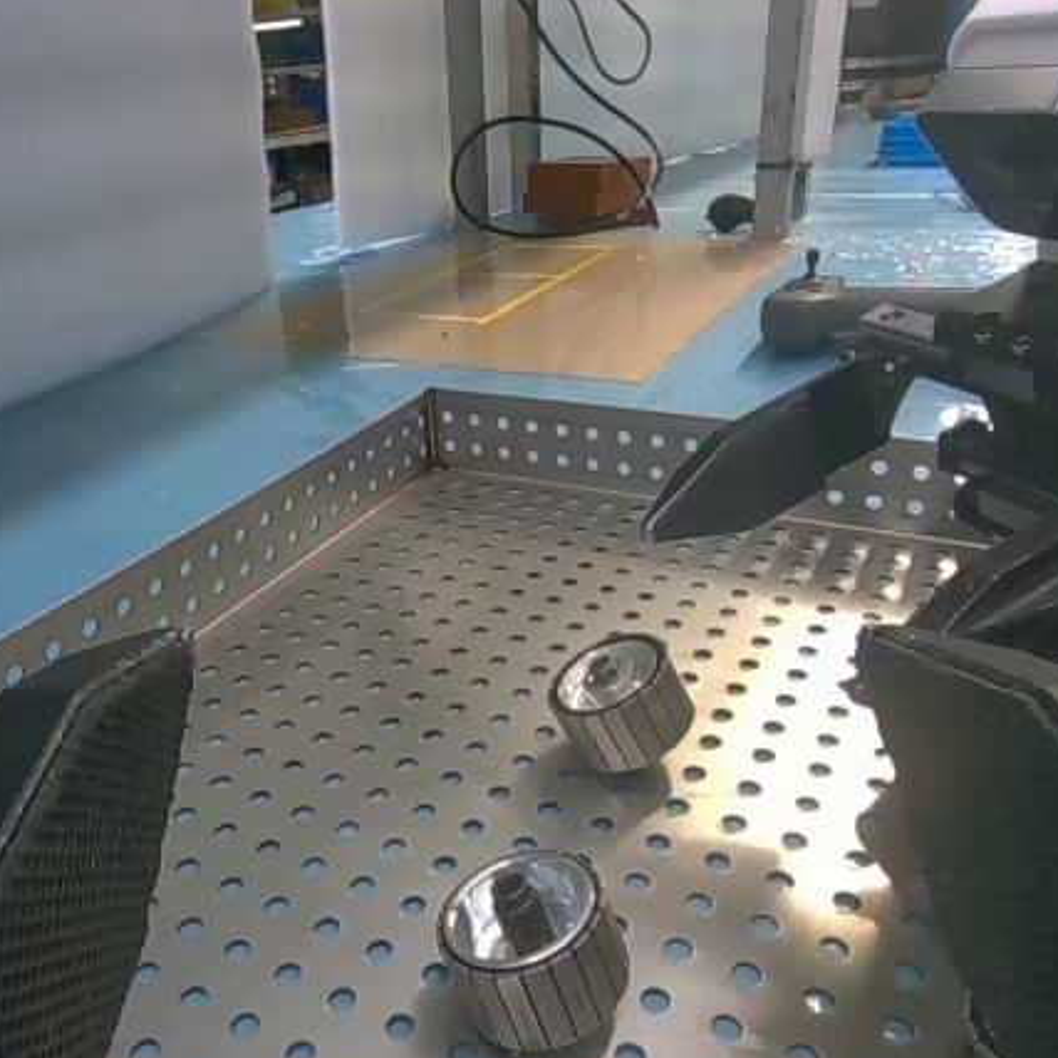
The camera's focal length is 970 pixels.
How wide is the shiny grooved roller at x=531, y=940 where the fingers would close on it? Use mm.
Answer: Around 32 millimeters.
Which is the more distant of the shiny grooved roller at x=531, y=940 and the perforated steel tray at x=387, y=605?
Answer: The perforated steel tray.
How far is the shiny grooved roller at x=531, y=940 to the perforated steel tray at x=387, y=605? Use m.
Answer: Around 0.184 meters.
